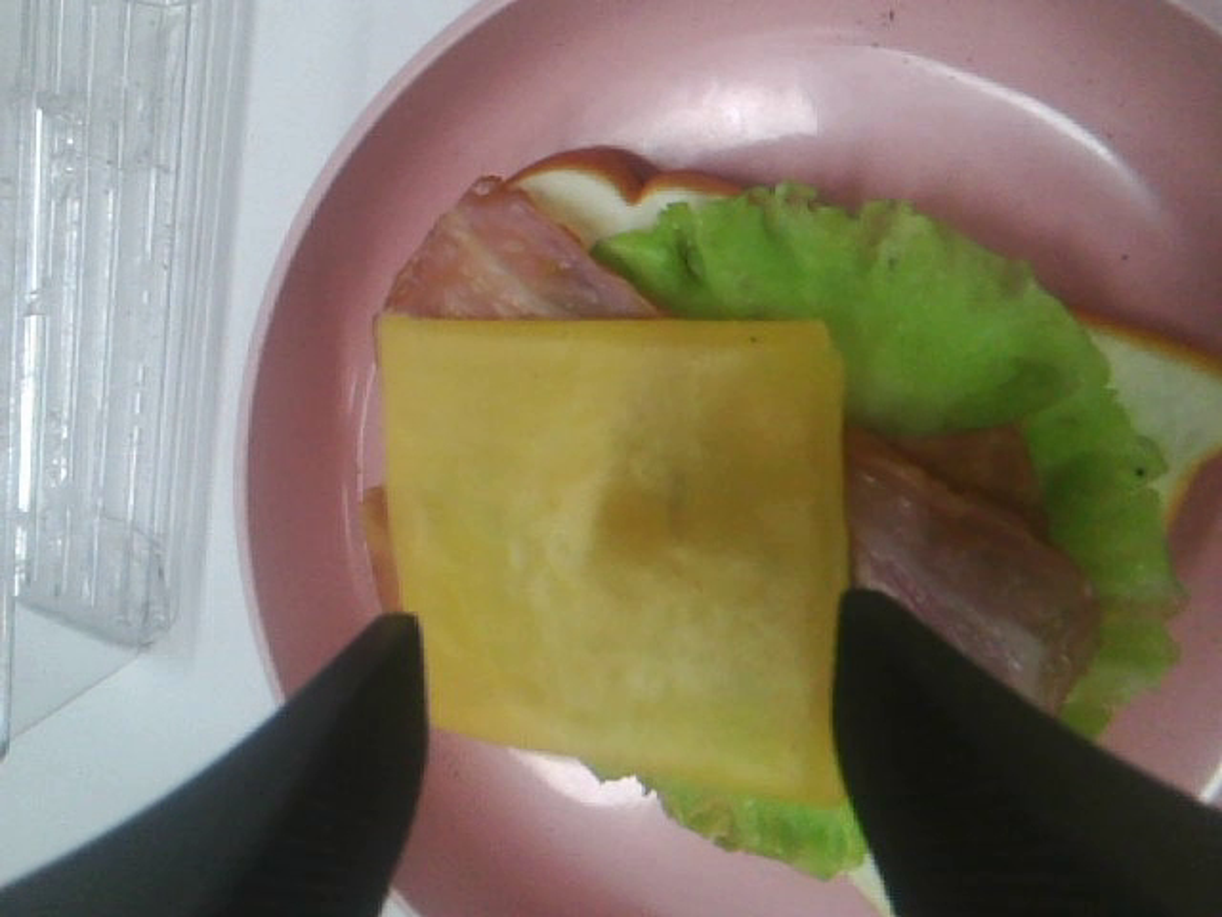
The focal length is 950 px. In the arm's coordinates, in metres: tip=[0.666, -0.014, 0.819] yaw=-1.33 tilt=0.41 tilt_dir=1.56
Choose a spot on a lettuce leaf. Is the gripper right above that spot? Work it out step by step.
Lettuce leaf: pixel (944, 325)
Going straight down, the gripper lands at: (698, 558)
Error right in the image ≈ 0.033 m
Error up in the image ≈ 0.039 m
Image right, in the arm's axes = (cos(yaw), sin(yaw)) = (cos(-1.33), sin(-1.33)) = (0.238, -0.971)
Image up, in the arm's axes = (-sin(yaw), cos(yaw)) = (0.971, 0.238)
Move = error right * image right + error up * image up = 0.033 * (0.238, -0.971) + 0.039 * (0.971, 0.238) = (0.046, -0.023) m
New position = tip + move = (0.666, -0.014) + (0.046, -0.023) = (0.712, -0.037) m
Distance to move = sqrt(0.046^2 + (-0.023)^2) = 0.051 m
Lined up (within 0.02 m)? 0.051 >= 0.02, so no
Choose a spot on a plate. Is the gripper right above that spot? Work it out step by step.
Plate: pixel (1051, 125)
Going straight down, the gripper lands at: (698, 558)
Error right in the image ≈ 0.046 m
Error up in the image ≈ 0.068 m
Image right, in the arm's axes = (cos(yaw), sin(yaw)) = (cos(-1.33), sin(-1.33)) = (0.238, -0.971)
Image up, in the arm's axes = (-sin(yaw), cos(yaw)) = (0.971, 0.238)
Move = error right * image right + error up * image up = 0.046 * (0.238, -0.971) + 0.068 * (0.971, 0.238) = (0.077, -0.028) m
New position = tip + move = (0.666, -0.014) + (0.077, -0.028) = (0.743, -0.042) m
Distance to move = sqrt(0.077^2 + (-0.028)^2) = 0.082 m
Lined up (within 0.02 m)? 0.082 >= 0.02, so no
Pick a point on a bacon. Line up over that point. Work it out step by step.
Bacon: pixel (493, 258)
Going straight down, the gripper lands at: (698, 558)
Error right in the image ≈ -0.041 m
Error up in the image ≈ 0.045 m
Image right, in the arm's axes = (cos(yaw), sin(yaw)) = (cos(-1.33), sin(-1.33)) = (0.238, -0.971)
Image up, in the arm's axes = (-sin(yaw), cos(yaw)) = (0.971, 0.238)
Move = error right * image right + error up * image up = -0.041 * (0.238, -0.971) + 0.045 * (0.971, 0.238) = (0.034, 0.051) m
New position = tip + move = (0.666, -0.014) + (0.034, 0.051) = (0.700, 0.037) m
Distance to move = sqrt(0.034^2 + 0.051^2) = 0.061 m
Lined up to begin with (within 0.02 m)? 0.061 >= 0.02, so no
